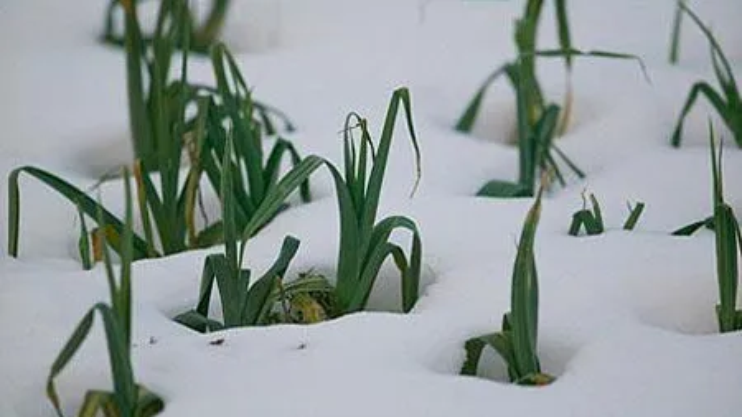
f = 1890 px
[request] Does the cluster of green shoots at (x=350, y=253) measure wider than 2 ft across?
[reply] no
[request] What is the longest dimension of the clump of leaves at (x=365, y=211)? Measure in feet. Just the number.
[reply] 1.1
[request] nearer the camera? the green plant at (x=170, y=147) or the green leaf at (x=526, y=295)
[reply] green leaf
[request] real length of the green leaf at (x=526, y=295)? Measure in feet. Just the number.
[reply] 0.8
